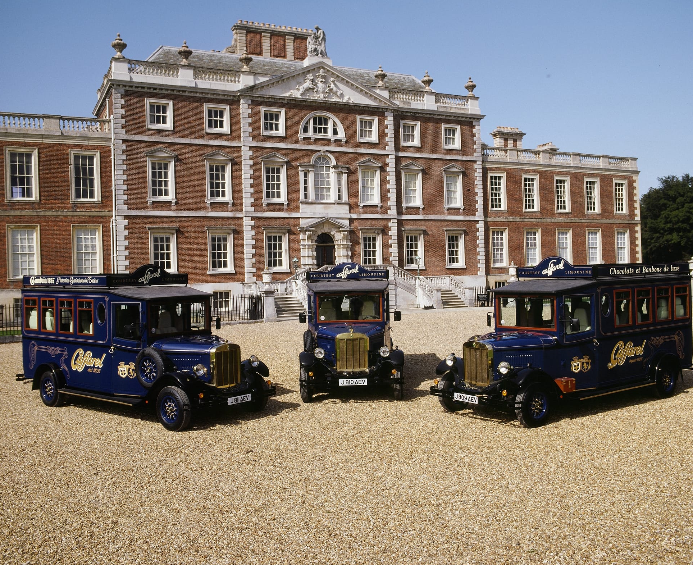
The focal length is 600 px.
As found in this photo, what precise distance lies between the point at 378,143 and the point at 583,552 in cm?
3146

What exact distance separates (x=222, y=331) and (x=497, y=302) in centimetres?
1467

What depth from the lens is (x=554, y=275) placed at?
11.1 m

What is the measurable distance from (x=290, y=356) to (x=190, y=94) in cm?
1915

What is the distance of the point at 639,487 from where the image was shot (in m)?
6.81

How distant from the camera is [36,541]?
19.4 ft

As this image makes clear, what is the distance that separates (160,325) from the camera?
10.8 metres

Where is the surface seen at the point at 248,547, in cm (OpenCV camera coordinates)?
(-92, 248, 564)

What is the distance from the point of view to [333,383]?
1170cm

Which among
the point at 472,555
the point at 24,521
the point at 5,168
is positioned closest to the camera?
the point at 472,555

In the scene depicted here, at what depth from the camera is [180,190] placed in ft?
102

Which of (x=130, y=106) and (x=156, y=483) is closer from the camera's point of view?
(x=156, y=483)

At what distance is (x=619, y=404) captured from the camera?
435 inches

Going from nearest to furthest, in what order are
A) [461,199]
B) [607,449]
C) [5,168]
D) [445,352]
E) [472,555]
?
[472,555] → [607,449] → [445,352] → [5,168] → [461,199]

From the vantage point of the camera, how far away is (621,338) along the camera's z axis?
10.7 metres

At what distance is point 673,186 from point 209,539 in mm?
59326

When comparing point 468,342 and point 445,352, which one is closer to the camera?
point 468,342

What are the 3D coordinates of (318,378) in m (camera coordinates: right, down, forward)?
(-0.55, 1.88, 11.71)

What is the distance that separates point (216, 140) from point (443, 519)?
28.5 metres

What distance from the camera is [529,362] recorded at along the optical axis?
385 inches

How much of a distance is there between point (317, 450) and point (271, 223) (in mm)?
24980

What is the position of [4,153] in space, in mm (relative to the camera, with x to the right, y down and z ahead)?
(-16278, -6170, 28687)

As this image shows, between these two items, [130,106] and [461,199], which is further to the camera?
[461,199]
